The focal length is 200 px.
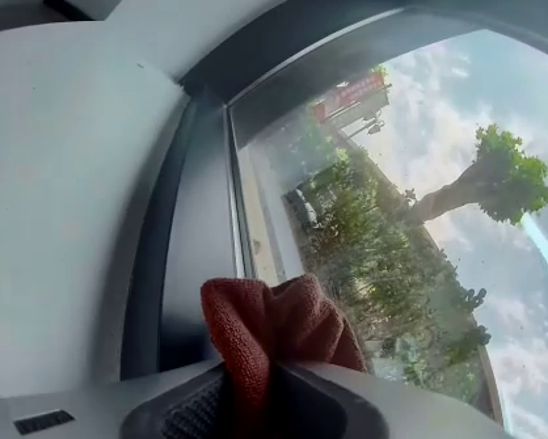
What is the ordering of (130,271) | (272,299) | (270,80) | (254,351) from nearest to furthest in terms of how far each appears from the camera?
(254,351), (272,299), (130,271), (270,80)

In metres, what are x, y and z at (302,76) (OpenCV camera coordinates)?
(0.075, -0.370, 0.473)

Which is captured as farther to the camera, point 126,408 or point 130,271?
point 130,271

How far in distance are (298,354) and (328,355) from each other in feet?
0.06

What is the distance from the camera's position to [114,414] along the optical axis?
2.9 cm

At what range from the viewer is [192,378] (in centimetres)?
6.2

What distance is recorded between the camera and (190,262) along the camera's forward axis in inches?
5.06

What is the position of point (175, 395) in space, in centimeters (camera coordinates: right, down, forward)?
(-3.5, 6.2, 4.9)

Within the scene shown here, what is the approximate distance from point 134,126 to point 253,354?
31.4cm

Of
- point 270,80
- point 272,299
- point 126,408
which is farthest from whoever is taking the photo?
point 270,80

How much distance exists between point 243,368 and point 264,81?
584 mm

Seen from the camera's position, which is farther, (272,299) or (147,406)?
(272,299)

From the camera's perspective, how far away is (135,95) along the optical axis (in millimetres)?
278

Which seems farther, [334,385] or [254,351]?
[254,351]

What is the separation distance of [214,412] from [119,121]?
326 mm

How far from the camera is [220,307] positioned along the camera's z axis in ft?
0.30

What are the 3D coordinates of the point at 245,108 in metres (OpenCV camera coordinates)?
(-0.071, -0.299, 0.509)

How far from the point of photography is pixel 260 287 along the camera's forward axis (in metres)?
0.10

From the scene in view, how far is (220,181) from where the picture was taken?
238 millimetres

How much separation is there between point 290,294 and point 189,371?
6.7cm

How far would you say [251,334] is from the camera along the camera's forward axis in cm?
8.8

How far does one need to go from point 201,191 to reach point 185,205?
0.04 meters

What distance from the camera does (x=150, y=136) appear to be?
0.25m
